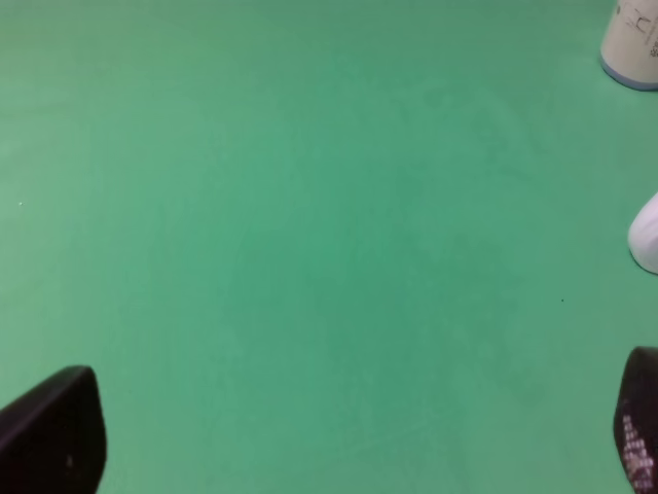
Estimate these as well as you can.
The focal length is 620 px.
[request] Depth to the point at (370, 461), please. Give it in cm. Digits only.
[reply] 33.5
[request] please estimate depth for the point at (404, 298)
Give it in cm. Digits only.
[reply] 38.9
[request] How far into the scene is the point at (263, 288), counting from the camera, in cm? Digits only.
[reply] 39.5
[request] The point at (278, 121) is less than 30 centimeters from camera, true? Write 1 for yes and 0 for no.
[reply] 0
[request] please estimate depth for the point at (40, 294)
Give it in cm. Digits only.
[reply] 39.7
